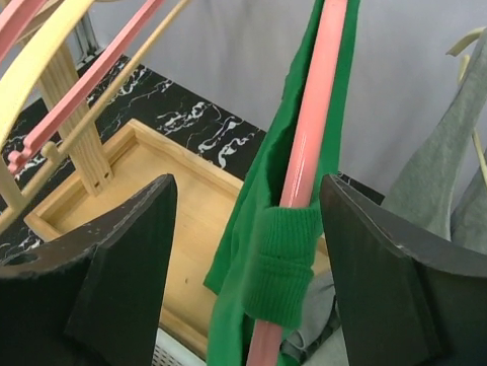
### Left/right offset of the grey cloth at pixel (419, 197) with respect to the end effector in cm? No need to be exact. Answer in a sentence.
The left/right gap between the gripper fingers and the grey cloth at pixel (419, 197) measures 16 cm to the right.

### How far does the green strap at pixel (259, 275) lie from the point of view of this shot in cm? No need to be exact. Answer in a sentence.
The distance from the camera to the green strap at pixel (259, 275) is 16 cm.

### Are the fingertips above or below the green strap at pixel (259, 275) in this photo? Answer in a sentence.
In the photo, the fingertips are above the green strap at pixel (259, 275).

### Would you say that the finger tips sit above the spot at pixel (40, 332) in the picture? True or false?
True.

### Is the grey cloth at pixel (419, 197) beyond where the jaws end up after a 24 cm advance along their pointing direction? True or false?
false

